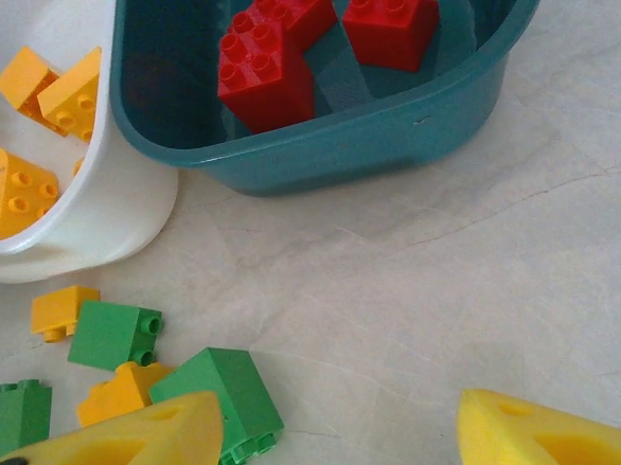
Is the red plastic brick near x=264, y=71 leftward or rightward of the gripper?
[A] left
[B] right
A
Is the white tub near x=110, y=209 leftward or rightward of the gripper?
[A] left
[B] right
A
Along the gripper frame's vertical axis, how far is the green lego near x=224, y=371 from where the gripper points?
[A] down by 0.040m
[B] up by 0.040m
A
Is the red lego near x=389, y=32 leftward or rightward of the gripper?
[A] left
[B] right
B
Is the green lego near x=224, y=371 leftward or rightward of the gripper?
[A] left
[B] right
A
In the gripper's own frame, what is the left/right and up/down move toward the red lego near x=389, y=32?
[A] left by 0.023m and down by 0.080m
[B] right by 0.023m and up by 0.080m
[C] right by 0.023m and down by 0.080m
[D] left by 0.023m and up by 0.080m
B
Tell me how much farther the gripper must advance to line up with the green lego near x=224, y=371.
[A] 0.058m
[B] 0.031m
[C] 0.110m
A
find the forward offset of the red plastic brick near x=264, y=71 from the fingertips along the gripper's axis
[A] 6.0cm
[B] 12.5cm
B
